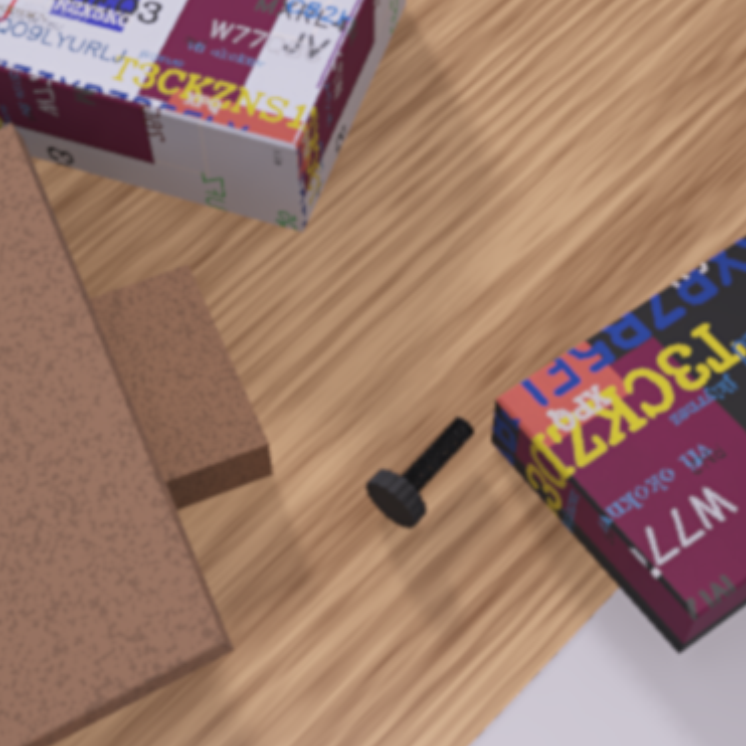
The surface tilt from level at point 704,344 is 0°.
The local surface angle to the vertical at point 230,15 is 90°.
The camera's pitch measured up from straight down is 32°.
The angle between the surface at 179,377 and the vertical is 90°.
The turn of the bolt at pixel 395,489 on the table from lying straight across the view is 50°.
